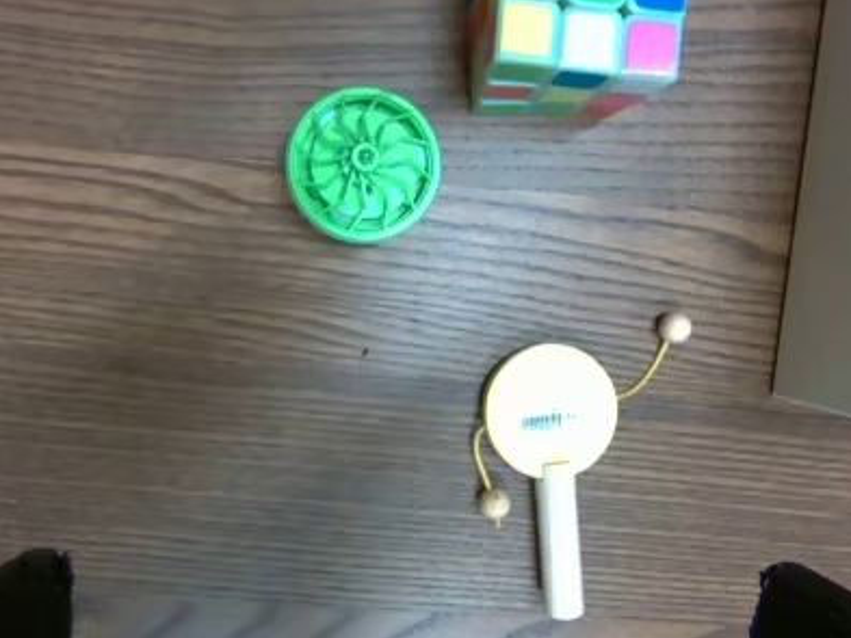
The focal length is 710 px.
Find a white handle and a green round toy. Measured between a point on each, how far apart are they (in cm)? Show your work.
White handle: pixel (559, 550), depth ≈ 26.1 cm
Green round toy: pixel (362, 143), depth ≈ 23.2 cm
Offset in the image plane ≈ 16.0 cm
Depth offset = 26.1 - 23.2 = 2.9 cm
Straight-line distance = √(offset in the image plane² + depth offset²) = √(16.0² + 2.9²) = 16.3 cm
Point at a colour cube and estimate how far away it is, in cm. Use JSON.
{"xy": [579, 7], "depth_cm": 20.3}
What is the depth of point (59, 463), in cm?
25.3
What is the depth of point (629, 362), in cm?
27.3
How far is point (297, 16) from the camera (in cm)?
25.0
